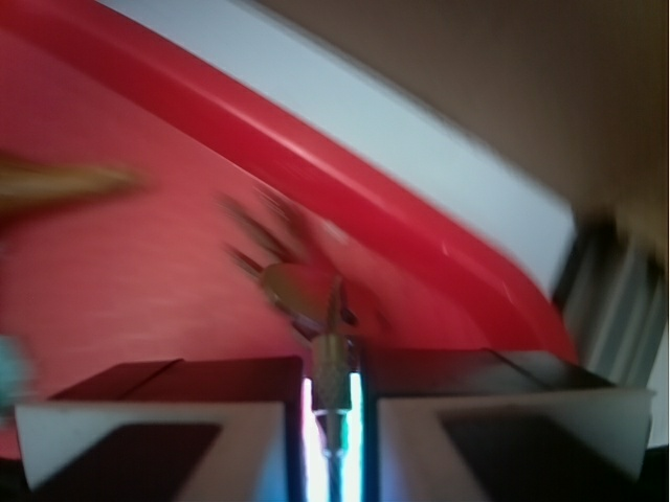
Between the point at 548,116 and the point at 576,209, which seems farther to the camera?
the point at 576,209

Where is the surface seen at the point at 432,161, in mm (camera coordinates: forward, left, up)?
(132, -44, 36)

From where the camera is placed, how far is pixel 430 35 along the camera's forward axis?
0.109 m

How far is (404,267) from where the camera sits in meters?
0.119

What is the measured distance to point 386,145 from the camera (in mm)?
130

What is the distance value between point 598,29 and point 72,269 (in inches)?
6.49

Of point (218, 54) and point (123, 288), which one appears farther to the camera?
point (218, 54)

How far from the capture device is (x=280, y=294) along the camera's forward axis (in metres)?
0.111

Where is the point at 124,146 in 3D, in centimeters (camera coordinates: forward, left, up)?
(11.5, 6.7, 3.7)

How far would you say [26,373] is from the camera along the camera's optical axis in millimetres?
95

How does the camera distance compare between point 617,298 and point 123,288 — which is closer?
point 123,288

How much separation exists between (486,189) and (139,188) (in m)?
0.126

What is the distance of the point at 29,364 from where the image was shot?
96 mm

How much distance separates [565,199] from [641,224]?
0.095 feet

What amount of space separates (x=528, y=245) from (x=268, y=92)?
11.5 cm

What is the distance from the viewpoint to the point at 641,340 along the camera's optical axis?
12.3 centimetres

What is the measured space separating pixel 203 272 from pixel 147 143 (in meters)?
0.050

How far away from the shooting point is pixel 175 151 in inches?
4.63

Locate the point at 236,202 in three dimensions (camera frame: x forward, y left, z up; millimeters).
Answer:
(117, 28, 18)

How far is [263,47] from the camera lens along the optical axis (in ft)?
0.432

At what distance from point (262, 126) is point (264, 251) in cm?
4.0
